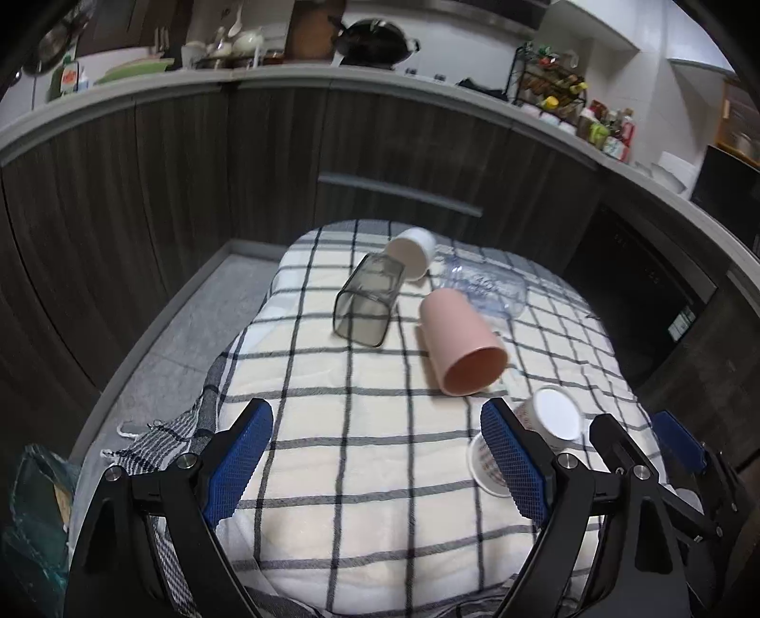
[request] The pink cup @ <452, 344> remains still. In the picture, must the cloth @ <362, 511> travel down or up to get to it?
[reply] up
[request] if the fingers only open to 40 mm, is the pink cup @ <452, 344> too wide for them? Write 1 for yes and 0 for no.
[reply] 1
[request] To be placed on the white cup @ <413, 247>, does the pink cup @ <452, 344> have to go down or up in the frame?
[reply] up
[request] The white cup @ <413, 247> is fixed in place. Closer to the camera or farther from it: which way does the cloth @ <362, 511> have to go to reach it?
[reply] farther
